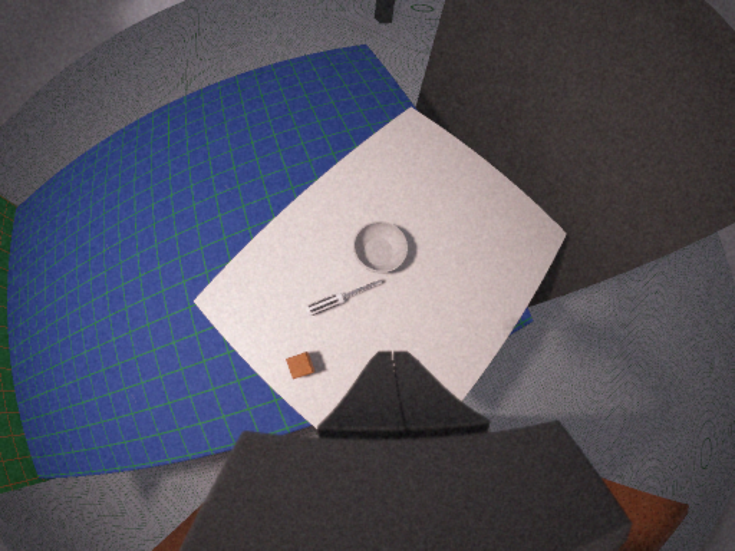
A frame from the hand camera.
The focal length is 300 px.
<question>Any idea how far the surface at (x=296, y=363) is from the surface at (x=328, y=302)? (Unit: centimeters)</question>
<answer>around 10.0cm</answer>
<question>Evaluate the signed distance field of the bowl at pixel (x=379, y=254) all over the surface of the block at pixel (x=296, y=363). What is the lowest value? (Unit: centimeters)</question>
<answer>around 14.7cm</answer>
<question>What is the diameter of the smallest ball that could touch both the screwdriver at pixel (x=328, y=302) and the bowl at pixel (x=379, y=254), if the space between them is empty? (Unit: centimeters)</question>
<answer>around 1.1cm</answer>
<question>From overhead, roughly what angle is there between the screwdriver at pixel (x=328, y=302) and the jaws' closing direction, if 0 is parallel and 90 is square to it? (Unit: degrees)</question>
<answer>around 24°</answer>
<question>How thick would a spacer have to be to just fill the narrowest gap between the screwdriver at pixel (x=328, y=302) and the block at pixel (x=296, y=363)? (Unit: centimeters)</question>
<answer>around 5.3cm</answer>
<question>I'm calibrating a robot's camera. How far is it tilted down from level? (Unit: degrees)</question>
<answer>around 74°</answer>
